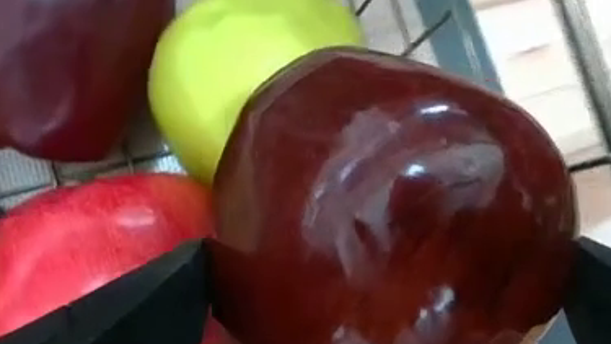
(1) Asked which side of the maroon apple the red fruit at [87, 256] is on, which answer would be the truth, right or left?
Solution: left
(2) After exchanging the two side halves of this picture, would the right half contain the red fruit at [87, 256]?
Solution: yes
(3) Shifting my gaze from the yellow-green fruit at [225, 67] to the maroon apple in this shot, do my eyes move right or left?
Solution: right
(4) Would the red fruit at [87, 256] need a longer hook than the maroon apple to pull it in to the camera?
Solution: yes
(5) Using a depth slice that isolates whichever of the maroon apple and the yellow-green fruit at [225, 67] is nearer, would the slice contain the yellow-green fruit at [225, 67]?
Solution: no
